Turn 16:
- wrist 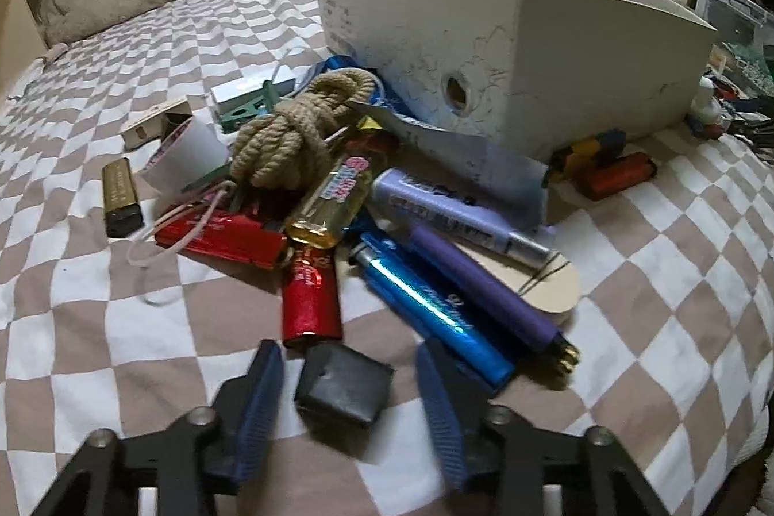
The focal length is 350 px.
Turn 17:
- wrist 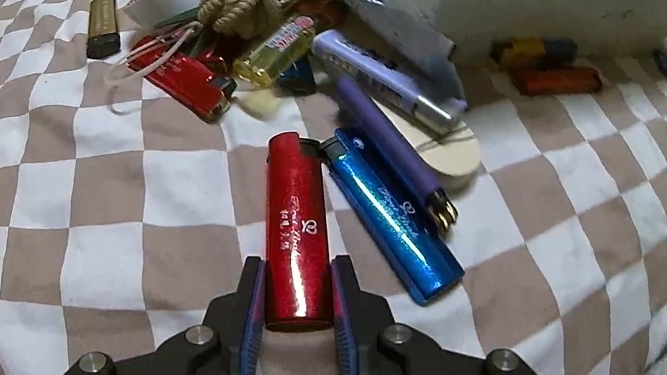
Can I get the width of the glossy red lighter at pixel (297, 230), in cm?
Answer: Around 2.2cm.
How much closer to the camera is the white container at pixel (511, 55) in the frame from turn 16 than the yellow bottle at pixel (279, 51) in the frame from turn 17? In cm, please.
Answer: 5.3cm.
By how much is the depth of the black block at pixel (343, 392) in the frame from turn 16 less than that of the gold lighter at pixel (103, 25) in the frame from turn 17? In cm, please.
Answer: 10.4cm.
